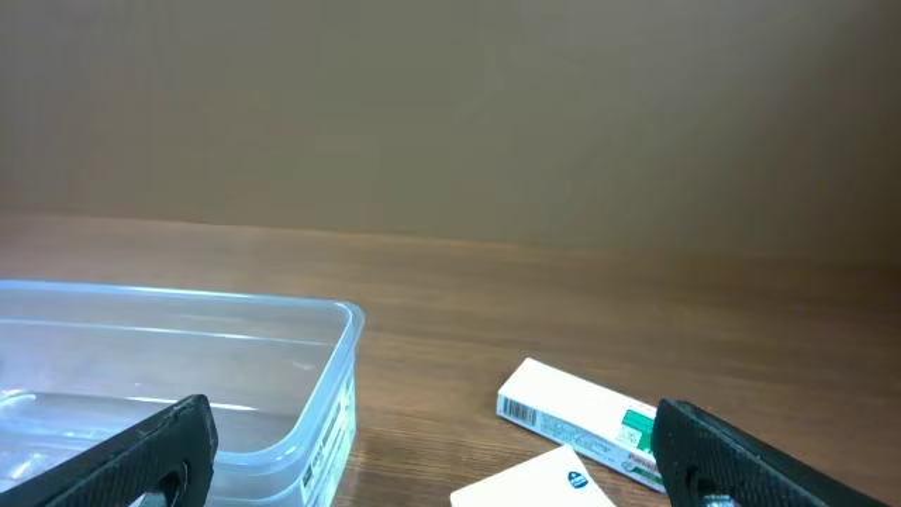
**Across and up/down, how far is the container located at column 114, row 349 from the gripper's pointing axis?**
Move 24.4 centimeters to the left and 13.1 centimeters down.

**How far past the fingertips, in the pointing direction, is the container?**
19.7 centimeters forward.

